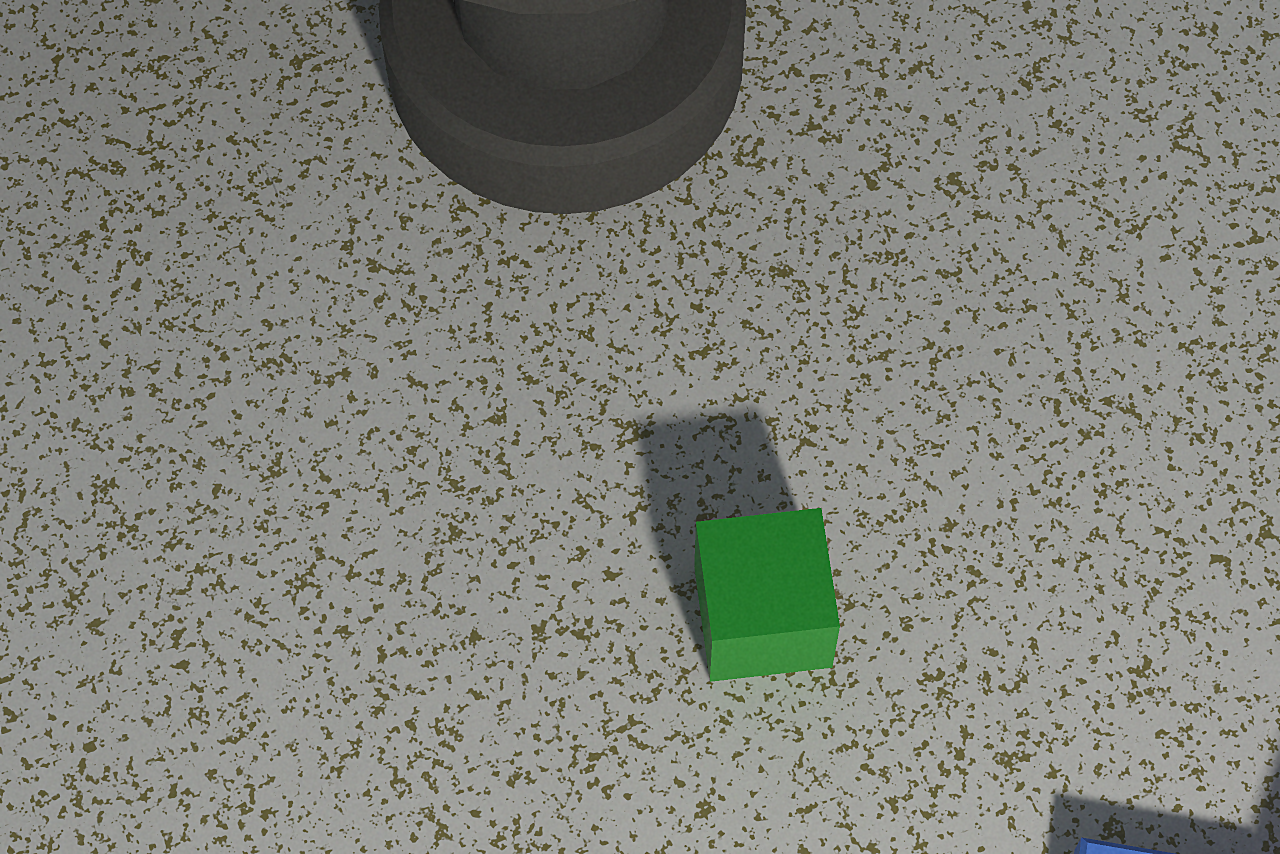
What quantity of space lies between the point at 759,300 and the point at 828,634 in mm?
112

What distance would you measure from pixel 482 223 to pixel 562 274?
28 millimetres

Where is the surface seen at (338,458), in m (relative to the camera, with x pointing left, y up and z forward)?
(0.081, -0.009, 0.734)

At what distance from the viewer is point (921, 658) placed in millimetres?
711

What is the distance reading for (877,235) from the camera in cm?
76.1

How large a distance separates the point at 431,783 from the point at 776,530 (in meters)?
0.110

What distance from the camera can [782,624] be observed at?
68.1 centimetres

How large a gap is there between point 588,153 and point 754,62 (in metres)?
0.075

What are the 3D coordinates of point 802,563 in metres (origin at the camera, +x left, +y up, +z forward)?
(-0.041, -0.034, 0.687)

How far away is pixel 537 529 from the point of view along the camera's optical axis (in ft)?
2.381

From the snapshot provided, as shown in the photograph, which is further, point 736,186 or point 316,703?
point 736,186

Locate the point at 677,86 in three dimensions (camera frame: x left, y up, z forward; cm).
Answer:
(-1.0, 9.3, 74.0)

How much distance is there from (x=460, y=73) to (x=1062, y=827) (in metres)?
0.258

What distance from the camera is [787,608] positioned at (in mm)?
682

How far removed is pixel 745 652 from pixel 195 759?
14.4 cm

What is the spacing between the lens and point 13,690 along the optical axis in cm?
70.8

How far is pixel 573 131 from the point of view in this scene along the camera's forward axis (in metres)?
0.735

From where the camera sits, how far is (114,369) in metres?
0.745

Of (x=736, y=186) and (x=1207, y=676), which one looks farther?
(x=736, y=186)

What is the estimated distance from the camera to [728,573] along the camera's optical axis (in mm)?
686
